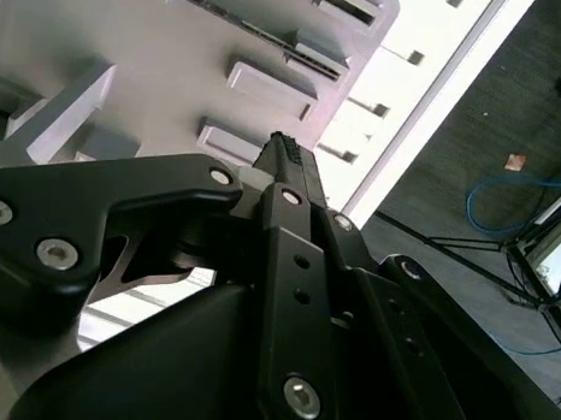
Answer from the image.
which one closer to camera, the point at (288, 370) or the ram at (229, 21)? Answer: The point at (288, 370), I think.
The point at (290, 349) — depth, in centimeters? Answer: The camera is 7.4 cm from the point at (290, 349).
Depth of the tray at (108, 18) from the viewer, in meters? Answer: Looks like 0.279 m.
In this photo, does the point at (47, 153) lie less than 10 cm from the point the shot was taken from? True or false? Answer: False.
